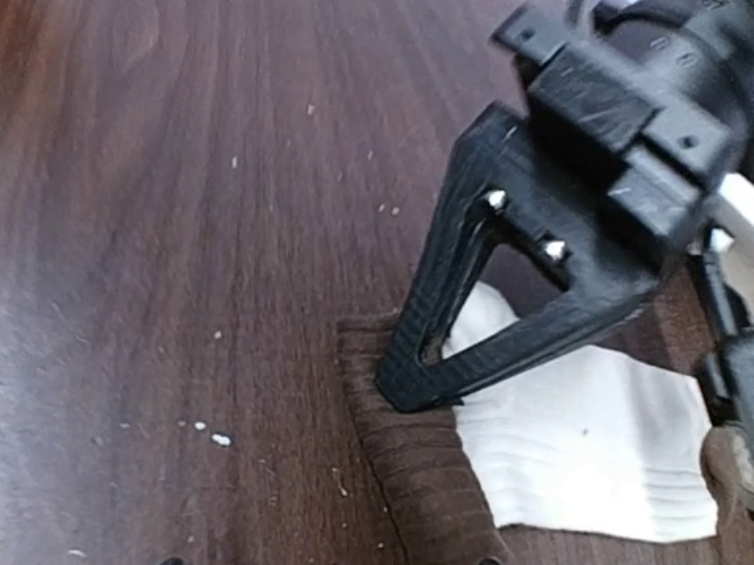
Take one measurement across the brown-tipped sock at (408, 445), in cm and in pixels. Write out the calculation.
Physical size ≈ 2.8 cm
Edges: (369, 461), (456, 427)
Size in pixels = √((456 − 369)² + (461 − 427)²) = 93 px
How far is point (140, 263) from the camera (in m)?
0.162
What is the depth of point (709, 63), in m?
0.105
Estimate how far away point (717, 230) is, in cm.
11.3
